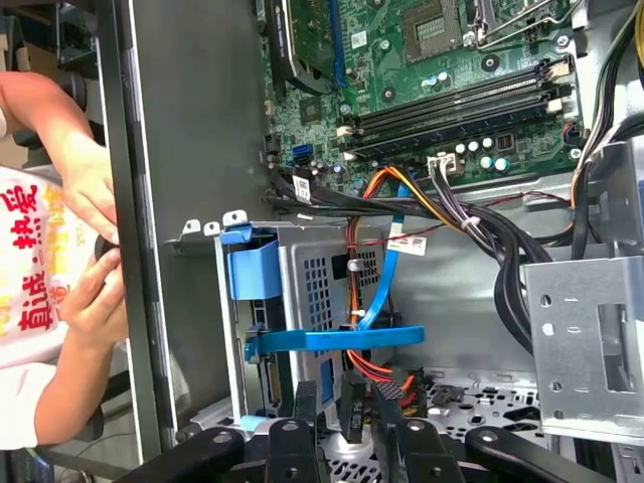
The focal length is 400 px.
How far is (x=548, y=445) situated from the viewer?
20.4cm

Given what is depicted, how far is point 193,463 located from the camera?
0.097 metres

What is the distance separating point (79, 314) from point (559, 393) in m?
0.479

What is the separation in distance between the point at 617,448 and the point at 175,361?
218 mm

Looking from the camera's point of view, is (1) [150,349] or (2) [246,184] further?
(2) [246,184]

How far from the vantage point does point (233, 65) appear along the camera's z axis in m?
0.339

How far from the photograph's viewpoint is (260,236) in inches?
8.52

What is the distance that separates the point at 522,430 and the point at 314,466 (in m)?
0.187

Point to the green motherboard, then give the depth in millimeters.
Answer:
[423, 60], 297 millimeters

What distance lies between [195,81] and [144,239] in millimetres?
131

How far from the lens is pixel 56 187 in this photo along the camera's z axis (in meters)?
0.668

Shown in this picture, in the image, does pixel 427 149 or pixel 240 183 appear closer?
pixel 427 149

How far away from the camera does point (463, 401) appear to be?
0.889 ft

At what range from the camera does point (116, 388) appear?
863 mm

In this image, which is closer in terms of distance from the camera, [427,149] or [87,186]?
[427,149]

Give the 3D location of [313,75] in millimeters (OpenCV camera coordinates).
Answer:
(-5, -127, 298)

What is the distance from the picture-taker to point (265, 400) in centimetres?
21.5

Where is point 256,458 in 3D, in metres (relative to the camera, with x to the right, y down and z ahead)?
(-0.017, 0.057, 0.107)
